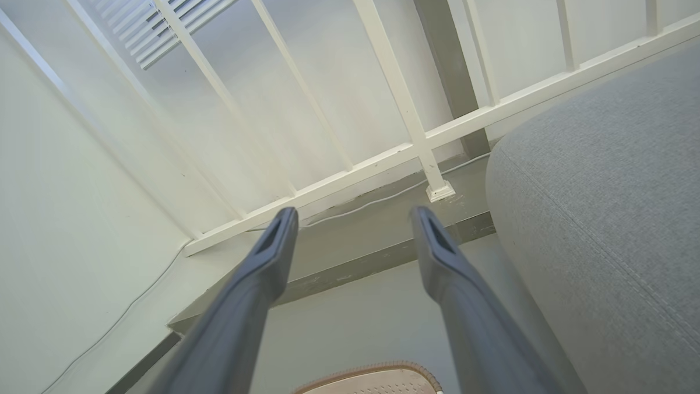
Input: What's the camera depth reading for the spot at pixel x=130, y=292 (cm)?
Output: 89.2
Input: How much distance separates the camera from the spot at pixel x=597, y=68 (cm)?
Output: 65.0
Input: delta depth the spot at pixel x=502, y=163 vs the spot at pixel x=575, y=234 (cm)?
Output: 14.8
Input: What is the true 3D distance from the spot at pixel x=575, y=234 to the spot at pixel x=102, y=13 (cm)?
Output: 115.9
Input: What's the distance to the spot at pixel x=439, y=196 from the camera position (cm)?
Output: 82.9
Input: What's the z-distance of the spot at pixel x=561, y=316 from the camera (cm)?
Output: 33.8
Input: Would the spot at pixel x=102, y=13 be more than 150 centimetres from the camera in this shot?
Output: No
